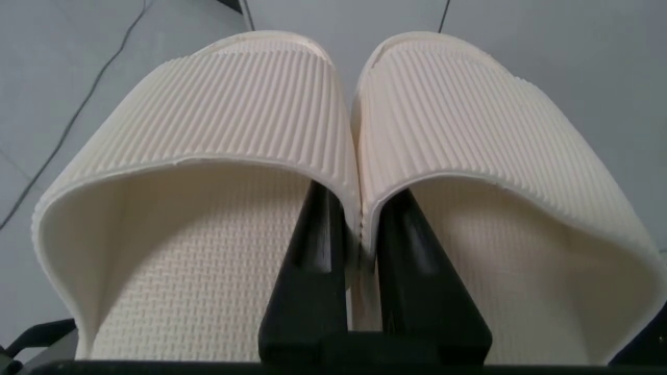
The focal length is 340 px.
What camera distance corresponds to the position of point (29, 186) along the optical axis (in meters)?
0.769

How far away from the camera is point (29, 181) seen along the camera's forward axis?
0.767 m

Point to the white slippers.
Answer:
(250,115)
